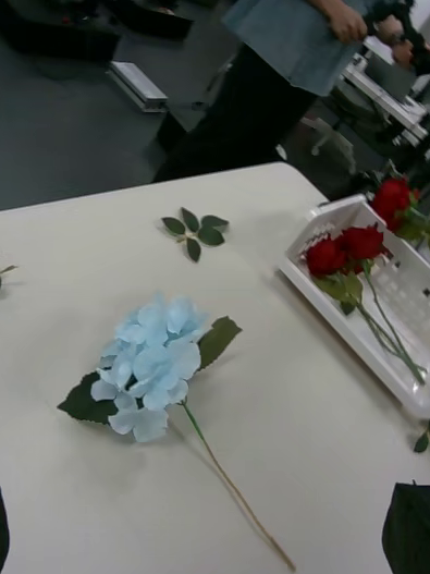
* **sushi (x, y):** Not in this picture.
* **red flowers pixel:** [358, 253]
